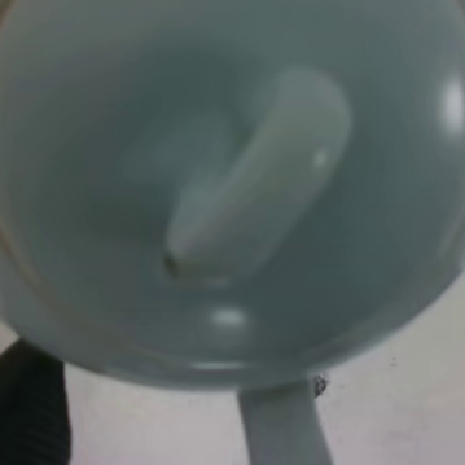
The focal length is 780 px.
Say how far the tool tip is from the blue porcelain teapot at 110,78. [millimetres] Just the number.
70
